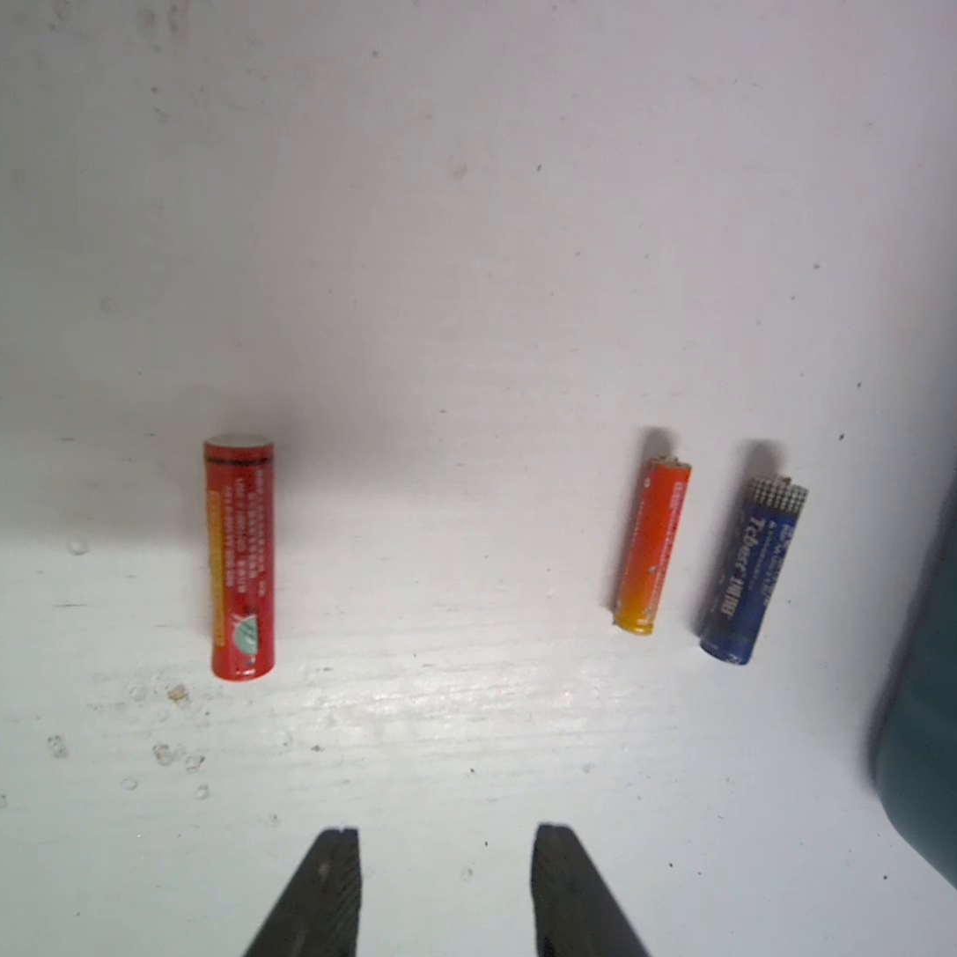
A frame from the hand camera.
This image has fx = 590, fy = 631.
Question: Depth estimate for the blue battery @ (x=754, y=570), please.
Answer: 15.5 centimeters

Question: Is it the red battery @ (x=239, y=559) or the orange battery @ (x=653, y=548) that's closer to the camera?
Answer: the red battery

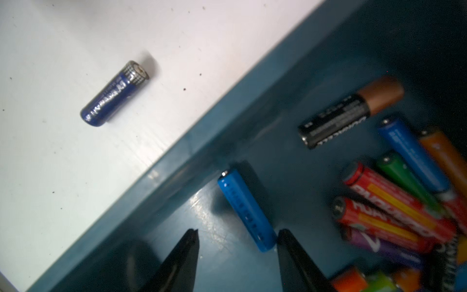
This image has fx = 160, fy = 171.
Question: Depth estimate for the dark blue battery @ (x=114, y=93), please.
Answer: 9.9 centimeters

